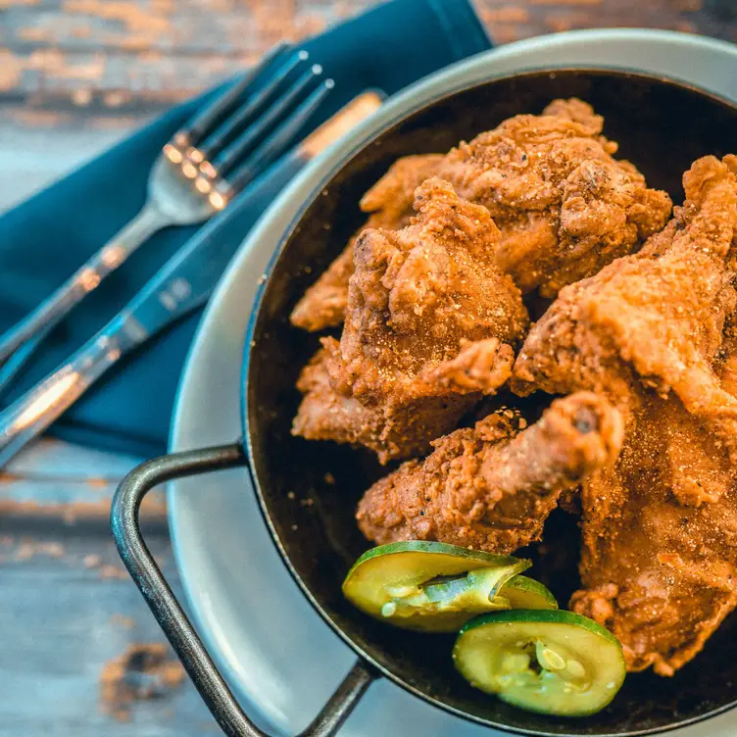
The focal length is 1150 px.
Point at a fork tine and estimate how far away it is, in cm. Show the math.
Pixel: (278, 139)
Endpoints: (230, 190), (333, 81)
Size in the image = sqrt((333 - 230)^2 + (190 - 81)^2) = 150 px
Physical size ≈ 4.8 cm
Depth = focal length * physical size / size in the image = 1150 * 4.8 / 150 = 36.8 cm
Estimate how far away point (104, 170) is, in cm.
37.7
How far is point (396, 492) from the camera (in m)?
0.296
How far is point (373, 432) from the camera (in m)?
0.295
